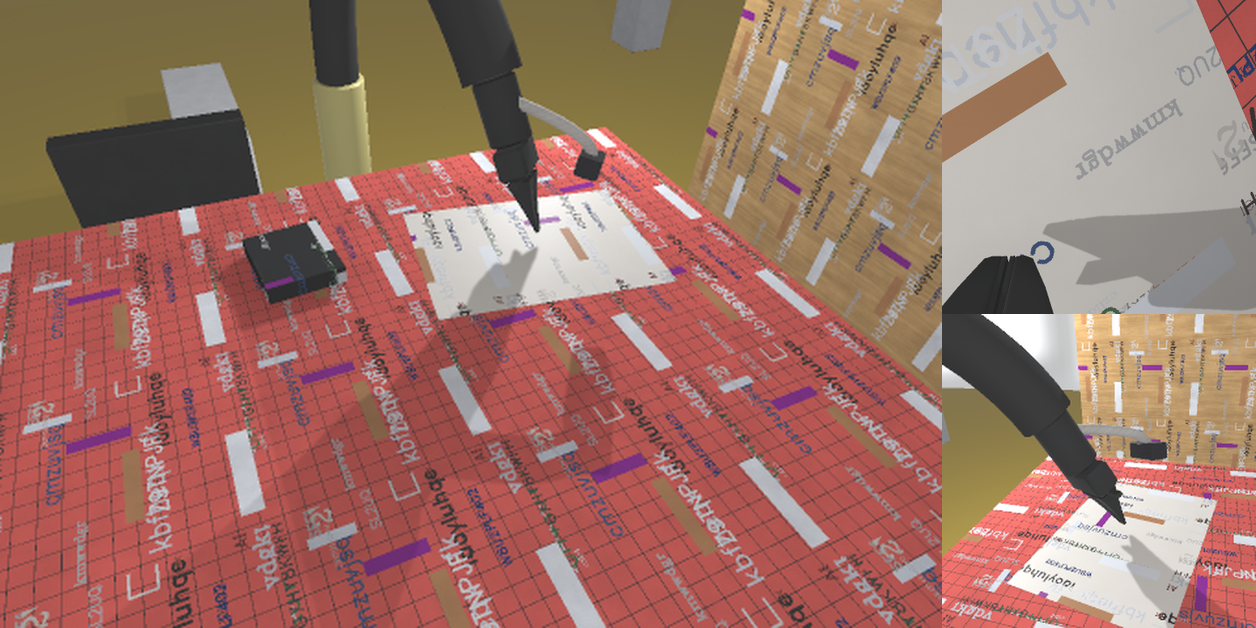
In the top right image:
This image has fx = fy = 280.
finger-to-sheet of paper at [1034, 159] gap: 36mm
